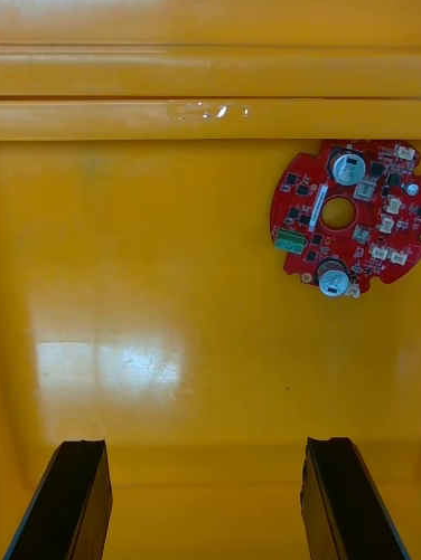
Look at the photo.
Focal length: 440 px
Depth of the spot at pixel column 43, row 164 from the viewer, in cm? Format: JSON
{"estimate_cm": 23.5}

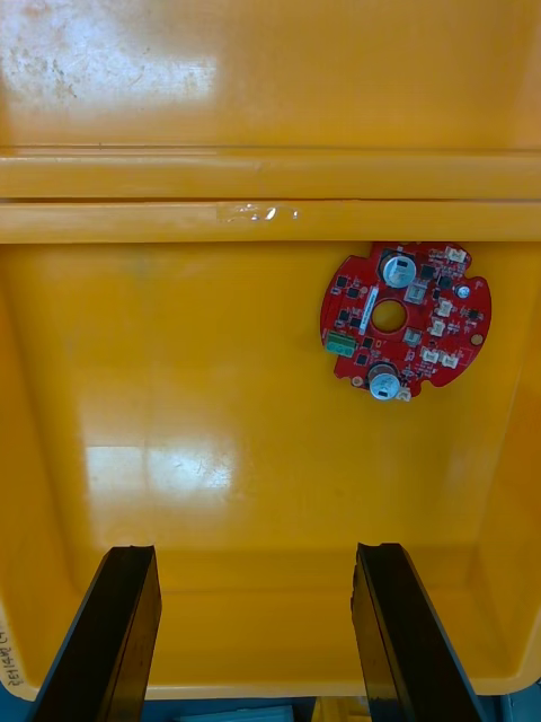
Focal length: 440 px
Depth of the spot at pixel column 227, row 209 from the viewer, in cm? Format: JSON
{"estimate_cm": 16.8}

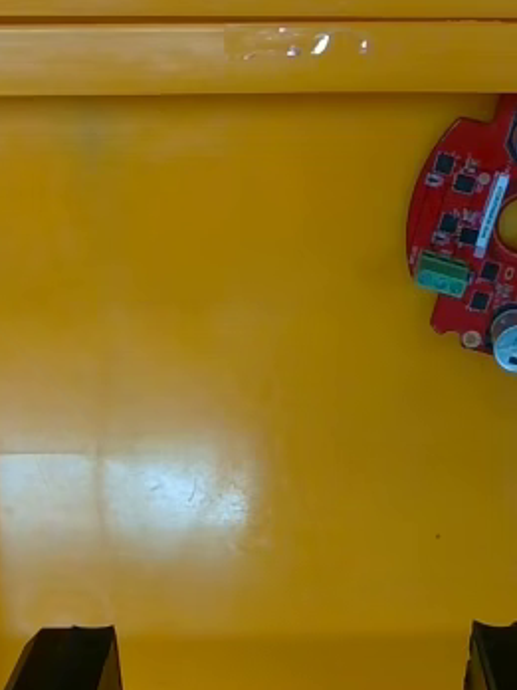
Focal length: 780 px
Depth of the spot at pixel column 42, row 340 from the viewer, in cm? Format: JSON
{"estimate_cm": 27.1}

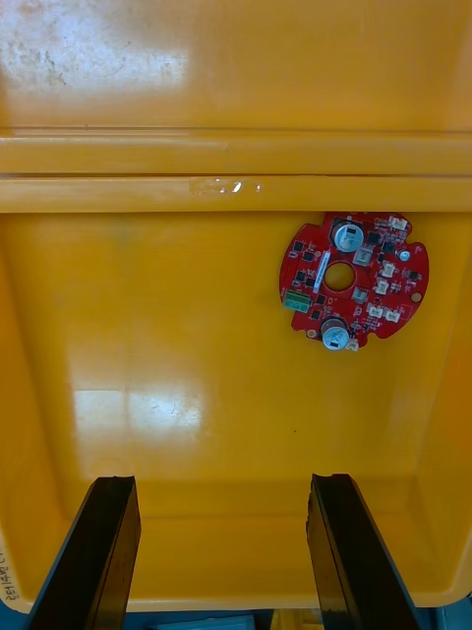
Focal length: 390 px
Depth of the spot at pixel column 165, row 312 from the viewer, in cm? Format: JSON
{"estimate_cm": 26.0}

